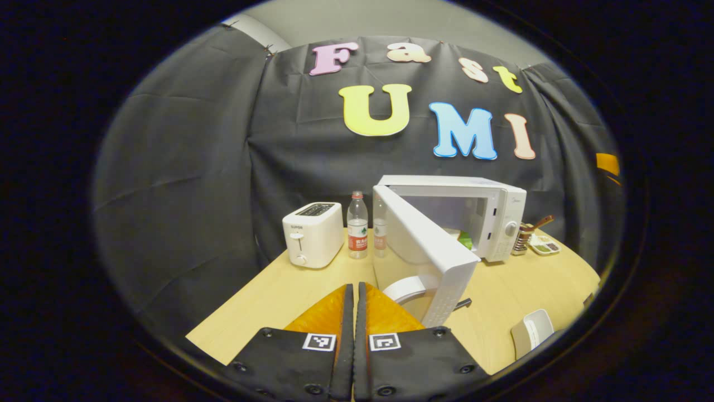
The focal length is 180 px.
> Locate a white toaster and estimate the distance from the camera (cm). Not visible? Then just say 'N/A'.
[312, 233], 47 cm
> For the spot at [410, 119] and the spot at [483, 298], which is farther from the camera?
spot at [410, 119]
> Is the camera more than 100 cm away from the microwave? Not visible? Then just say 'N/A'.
no
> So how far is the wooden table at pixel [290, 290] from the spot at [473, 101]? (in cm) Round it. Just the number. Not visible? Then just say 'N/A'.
122
